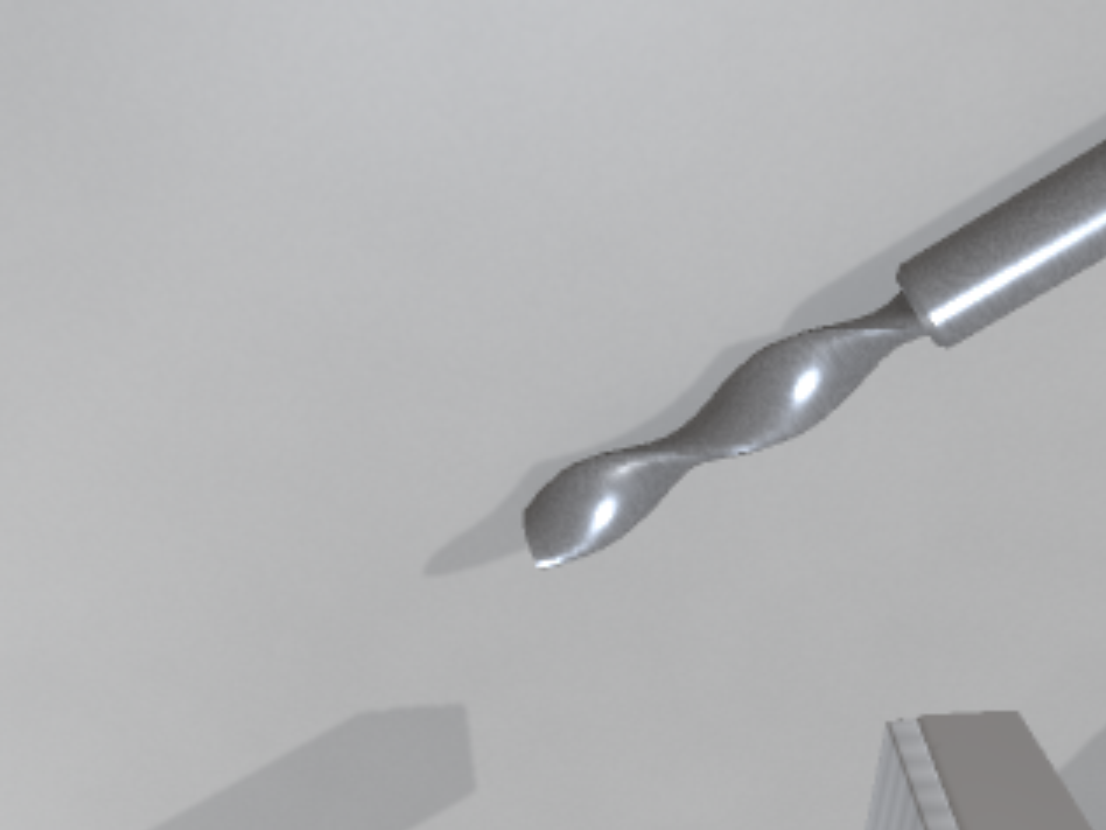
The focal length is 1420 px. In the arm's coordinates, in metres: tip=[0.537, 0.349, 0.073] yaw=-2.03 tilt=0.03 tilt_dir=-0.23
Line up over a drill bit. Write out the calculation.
Drill bit: at (950, 292)
Where the gripper would land: (322, 556)
Gap right in the picture ≈ 0.053 m
Gap up in the picture ≈ 0.030 m
Picture right, in the arm's axes = (cos(yaw), sin(yaw)) = (cos(-2.03), sin(-2.03)) = (-0.443, -0.896)
Picture up, in the arm's axes = (-sin(yaw), cos(yaw)) = (0.896, -0.443)
Move = gap right × picture right + gap up × picture up = 0.053 × (-0.443, -0.896) + 0.030 × (0.896, -0.443) = (0.003, -0.061) m
Target = tip + move = (0.537, 0.349) + (0.003, -0.061) = (0.540, 0.288) m
Length of the move = √(0.003² + (-0.061)²) = 0.061 m
Lined up already (within 0.02 m)? 0.061 ≥ 0.02, so no
